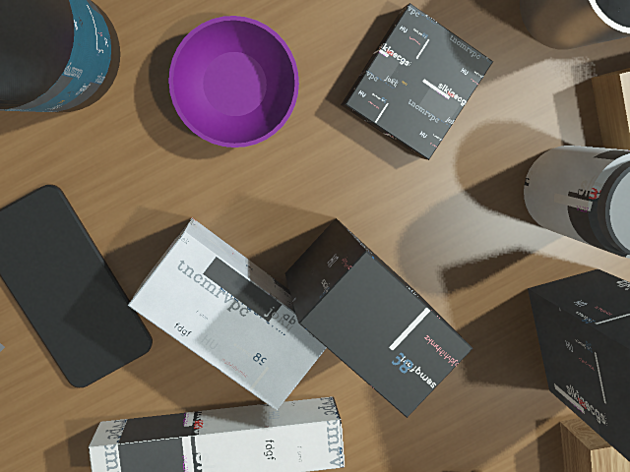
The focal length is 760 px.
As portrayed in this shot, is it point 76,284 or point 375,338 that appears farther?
point 76,284

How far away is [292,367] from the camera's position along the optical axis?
0.532 metres

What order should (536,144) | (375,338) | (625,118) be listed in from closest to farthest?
(375,338), (625,118), (536,144)

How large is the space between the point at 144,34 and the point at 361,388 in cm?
32.3

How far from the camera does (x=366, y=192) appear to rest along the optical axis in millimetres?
592

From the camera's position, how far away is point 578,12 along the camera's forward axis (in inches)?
19.44

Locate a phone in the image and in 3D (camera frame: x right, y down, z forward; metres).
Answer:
(68, 288), at (-0.186, 0.040, 0.574)

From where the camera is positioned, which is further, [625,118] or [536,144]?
[536,144]

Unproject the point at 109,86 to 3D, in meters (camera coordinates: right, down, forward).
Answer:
(-0.150, -0.110, 0.557)

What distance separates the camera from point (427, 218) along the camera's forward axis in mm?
600

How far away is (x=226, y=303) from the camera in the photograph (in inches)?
20.49

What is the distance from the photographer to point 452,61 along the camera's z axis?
55.6 centimetres

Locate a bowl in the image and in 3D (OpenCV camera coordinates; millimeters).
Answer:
(233, 82), at (-60, -115, 566)

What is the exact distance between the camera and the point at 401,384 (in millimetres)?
461

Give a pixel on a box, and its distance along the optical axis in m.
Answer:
(416, 82), 0.556 m

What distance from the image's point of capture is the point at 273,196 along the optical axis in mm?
586

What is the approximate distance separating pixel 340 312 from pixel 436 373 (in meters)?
0.071

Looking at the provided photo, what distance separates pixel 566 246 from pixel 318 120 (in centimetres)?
22.5

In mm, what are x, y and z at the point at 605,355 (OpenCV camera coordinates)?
(188, 77, 491)

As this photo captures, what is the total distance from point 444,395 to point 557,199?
0.631ft
